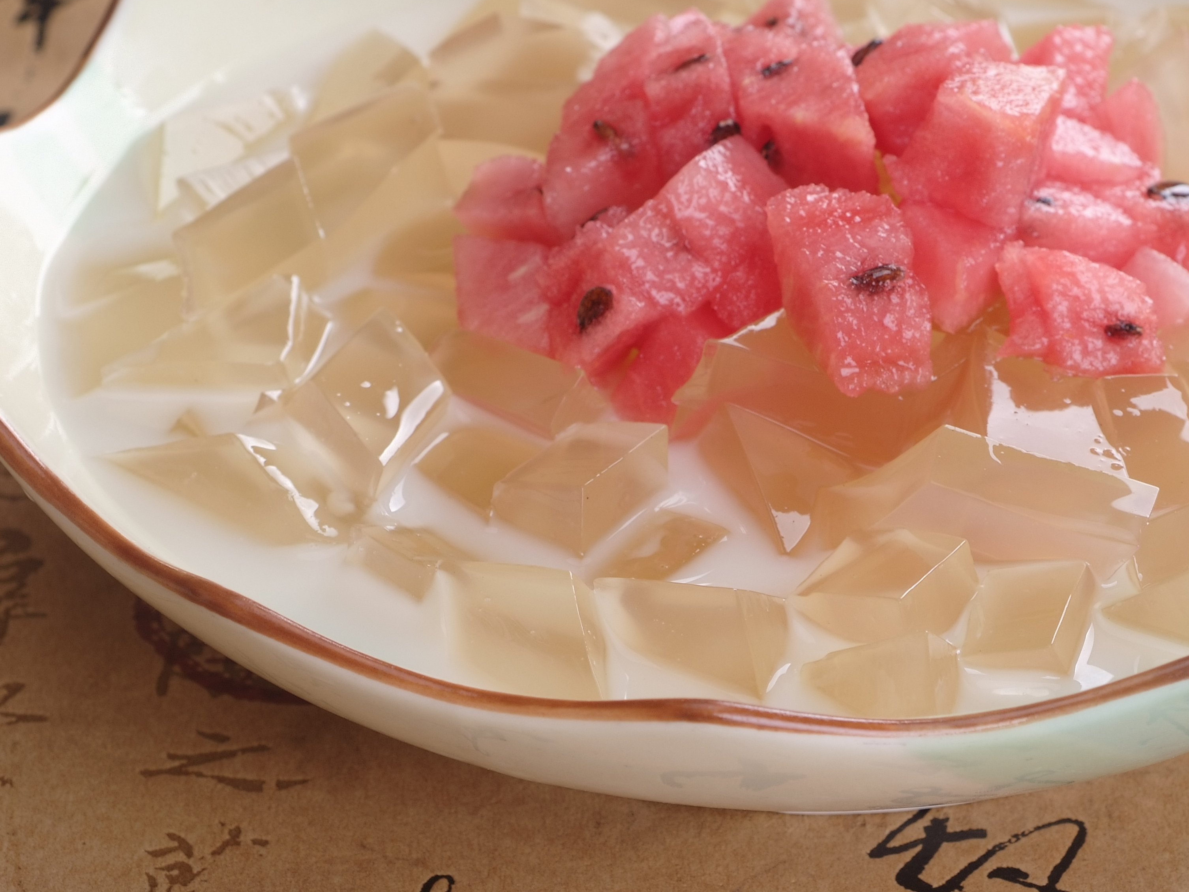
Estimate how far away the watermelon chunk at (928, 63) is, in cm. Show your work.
Opposite edges: (865, 108), (1005, 36)
Physical size ≈ 2.6 cm
Size in pixels = √((1005 - 865)² + (108 - 36)²) = 157 px
Focal length ≈ 4190 px
Depth = focal length · physical size / size in pixels = 4190 · 2.6 / 157 = 69.4 cm
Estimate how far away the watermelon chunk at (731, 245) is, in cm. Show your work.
Opposite edges: (705, 150), (779, 307)
Physical size ≈ 2.6 cm
Size in pixels = √((779 - 705)² + (307 - 150)²) = 174 px
Depth = focal length · physical size / size in pixels = 4190 · 2.6 / 174 = 62.6 cm
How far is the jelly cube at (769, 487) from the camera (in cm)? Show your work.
Opposite edges: (705, 429), (811, 519)
Physical size ≈ 2.1 cm
Size in pixels = √((811 - 705)² + (519 - 429)²) = 139 px
Depth = focal length · physical size / size in pixels = 4190 · 2.1 / 139 = 63.3 cm
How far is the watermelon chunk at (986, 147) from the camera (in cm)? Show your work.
Opposite edges: (1023, 64), (970, 219)
Physical size ≈ 2.5 cm
Size in pixels = √((1023 - 970)² + (219 - 64)²) = 164 px
Depth = focal length · physical size / size in pixels = 4190 · 2.5 / 164 = 63.9 cm
